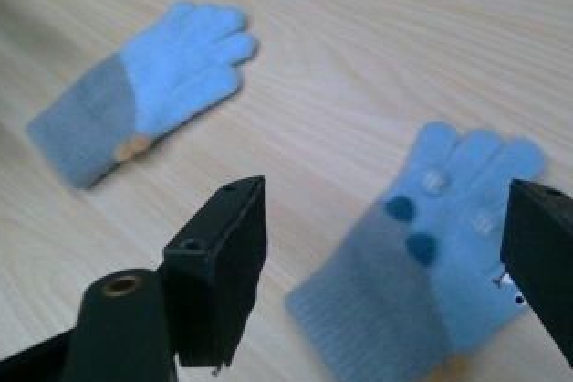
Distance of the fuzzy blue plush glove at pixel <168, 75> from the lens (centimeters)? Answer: around 22.8 centimeters
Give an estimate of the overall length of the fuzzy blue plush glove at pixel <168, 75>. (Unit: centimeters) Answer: around 13.4 centimeters
